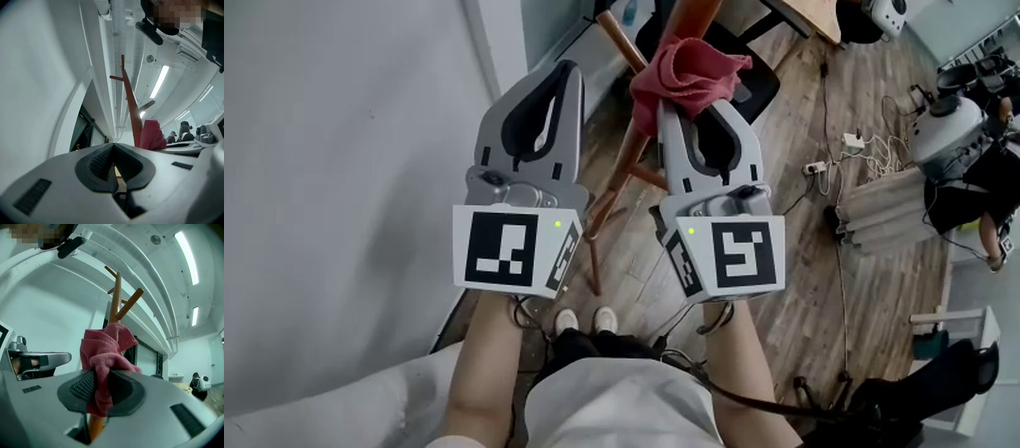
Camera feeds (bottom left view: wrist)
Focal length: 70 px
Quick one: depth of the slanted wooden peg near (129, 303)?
Depth: 0.150 m.
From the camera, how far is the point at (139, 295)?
I'd estimate 0.133 m.
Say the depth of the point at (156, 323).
I'd estimate 1.358 m.
